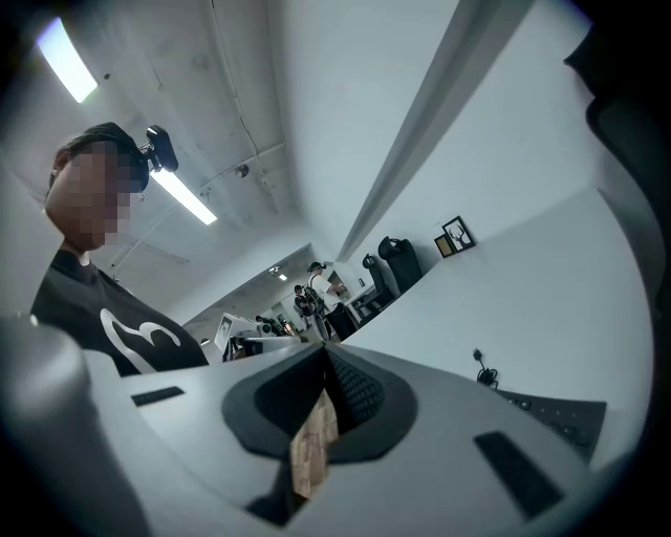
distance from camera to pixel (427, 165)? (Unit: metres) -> Estimated at 0.766m.
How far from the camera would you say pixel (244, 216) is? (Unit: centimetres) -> About 290.8cm from the camera.
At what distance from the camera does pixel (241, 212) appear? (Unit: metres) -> It's roughly 2.752m from the lens.
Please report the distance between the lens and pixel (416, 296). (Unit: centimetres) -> It's 76.8cm away.
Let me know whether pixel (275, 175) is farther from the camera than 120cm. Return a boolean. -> true
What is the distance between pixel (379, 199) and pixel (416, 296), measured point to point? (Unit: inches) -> That's roughly 36.9in.
